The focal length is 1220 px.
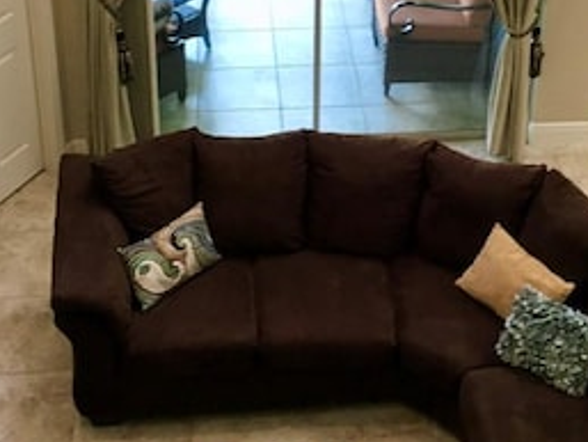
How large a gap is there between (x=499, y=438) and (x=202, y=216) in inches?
66.8

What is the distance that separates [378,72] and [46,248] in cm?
215

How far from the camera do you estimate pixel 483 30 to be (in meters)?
6.91

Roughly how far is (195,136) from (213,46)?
5.00 feet

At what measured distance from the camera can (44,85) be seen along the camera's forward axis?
22.1 feet

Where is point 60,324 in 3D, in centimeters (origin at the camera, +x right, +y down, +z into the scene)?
(-94, 41, 505)

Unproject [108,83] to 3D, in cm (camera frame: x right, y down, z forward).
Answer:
(-100, -75, 666)

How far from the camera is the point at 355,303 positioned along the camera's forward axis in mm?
5350

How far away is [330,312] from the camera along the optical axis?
5292 mm

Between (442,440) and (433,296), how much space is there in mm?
611

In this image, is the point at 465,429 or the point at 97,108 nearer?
the point at 465,429

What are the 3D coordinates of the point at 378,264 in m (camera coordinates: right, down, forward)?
(0.39, 0.20, 5.60)

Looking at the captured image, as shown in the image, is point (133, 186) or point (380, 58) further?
point (380, 58)

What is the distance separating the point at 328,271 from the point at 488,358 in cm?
85

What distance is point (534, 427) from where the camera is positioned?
4.74 meters

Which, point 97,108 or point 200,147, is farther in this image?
point 97,108

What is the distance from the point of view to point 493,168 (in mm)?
5502

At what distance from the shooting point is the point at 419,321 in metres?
5.26

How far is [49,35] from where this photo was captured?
6.58 m

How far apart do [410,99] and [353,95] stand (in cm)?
35

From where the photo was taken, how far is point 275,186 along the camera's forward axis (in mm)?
5597
